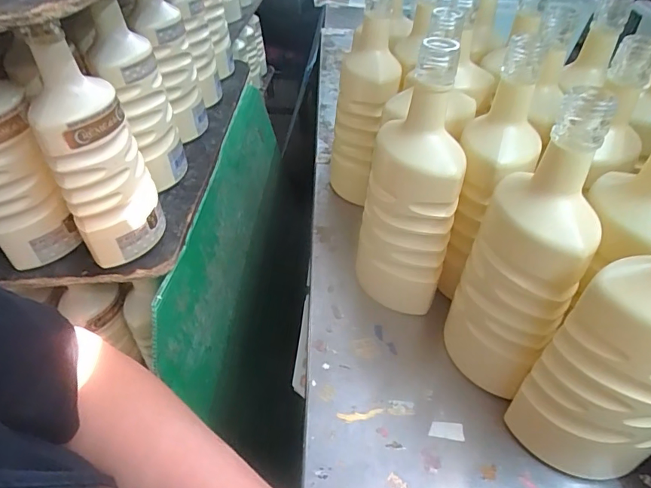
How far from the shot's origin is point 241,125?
71.9 centimetres

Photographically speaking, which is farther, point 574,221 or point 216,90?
point 216,90

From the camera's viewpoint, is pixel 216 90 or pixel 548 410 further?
pixel 216 90

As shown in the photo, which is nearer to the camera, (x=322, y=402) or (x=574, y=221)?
(x=574, y=221)

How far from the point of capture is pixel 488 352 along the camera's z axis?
1.256ft

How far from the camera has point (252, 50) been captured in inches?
43.32

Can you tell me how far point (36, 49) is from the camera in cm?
37.4

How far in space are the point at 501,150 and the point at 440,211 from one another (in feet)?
0.235

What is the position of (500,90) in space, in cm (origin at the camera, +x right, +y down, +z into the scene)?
(14.2, -12.4, 37.1)

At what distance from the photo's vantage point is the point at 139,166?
471 mm

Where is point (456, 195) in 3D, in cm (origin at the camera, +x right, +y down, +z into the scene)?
(10.8, -4.0, 37.5)

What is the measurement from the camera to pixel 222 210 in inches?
25.53

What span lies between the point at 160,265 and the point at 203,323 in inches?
4.52

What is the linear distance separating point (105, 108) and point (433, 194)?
295mm

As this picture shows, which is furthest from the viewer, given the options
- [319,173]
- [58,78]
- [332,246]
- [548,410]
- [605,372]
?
[319,173]

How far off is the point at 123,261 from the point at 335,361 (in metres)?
0.253

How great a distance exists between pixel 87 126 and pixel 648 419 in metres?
0.477

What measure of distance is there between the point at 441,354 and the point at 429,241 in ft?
0.370

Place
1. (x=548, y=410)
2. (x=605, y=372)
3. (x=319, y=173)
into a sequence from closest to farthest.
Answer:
1. (x=605, y=372)
2. (x=548, y=410)
3. (x=319, y=173)

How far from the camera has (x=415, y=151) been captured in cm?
36.9

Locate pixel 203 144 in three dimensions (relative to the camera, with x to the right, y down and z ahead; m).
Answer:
(-0.178, -0.146, 0.668)

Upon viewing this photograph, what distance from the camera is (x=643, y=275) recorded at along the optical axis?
10.42 inches

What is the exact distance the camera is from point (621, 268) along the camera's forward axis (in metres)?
0.282
